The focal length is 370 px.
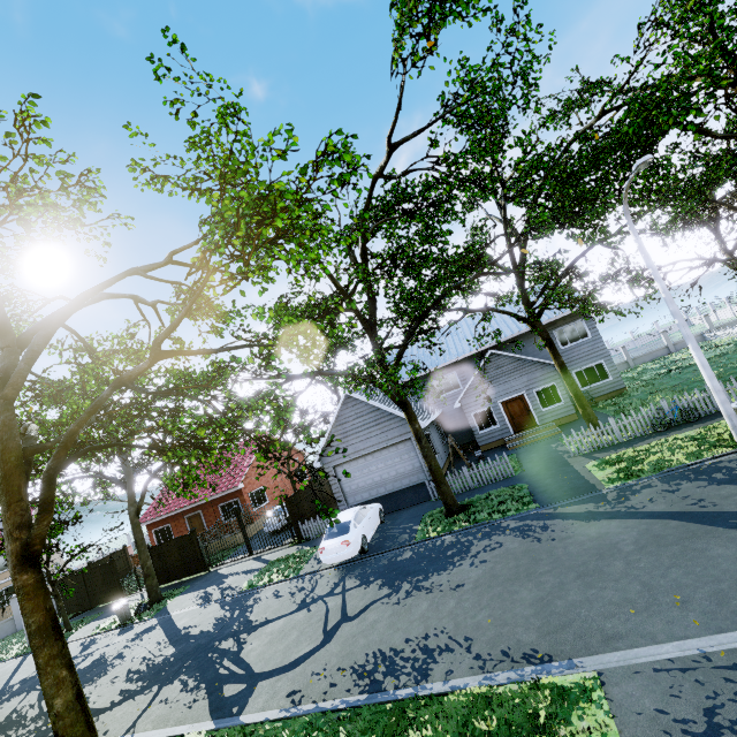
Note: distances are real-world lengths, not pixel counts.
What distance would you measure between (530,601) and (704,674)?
323cm

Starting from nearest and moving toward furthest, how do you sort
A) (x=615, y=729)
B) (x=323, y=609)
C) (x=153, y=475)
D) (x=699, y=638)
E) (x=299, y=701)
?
(x=615, y=729) < (x=699, y=638) < (x=299, y=701) < (x=323, y=609) < (x=153, y=475)

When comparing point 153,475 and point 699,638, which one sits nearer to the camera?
point 699,638

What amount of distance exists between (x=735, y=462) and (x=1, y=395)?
720 inches

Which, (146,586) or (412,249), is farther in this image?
(146,586)

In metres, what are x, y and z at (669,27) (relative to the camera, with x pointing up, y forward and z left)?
(10.32, 11.13, -9.10)

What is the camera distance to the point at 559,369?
17.9 meters

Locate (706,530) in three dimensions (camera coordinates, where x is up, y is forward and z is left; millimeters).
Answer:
(-3494, 7957, -7298)

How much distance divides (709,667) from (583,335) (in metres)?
22.7

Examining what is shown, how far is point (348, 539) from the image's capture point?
14.2m

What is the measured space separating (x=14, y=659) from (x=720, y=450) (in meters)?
34.2

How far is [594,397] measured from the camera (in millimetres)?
24359

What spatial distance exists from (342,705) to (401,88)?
547 inches

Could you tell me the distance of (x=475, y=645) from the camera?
24.0 feet

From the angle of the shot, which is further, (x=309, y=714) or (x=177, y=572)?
(x=177, y=572)

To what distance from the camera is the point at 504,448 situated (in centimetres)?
2212

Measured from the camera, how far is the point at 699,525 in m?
8.20

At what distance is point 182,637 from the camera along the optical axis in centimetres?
1369

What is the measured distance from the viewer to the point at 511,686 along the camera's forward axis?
19.9ft

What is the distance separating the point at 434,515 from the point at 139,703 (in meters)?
11.0

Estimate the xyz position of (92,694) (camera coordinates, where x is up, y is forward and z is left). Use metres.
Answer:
(-10.56, 11.91, 8.92)

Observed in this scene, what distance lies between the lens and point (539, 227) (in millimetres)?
13742

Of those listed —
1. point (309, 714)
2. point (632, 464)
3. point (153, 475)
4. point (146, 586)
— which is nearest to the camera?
point (309, 714)
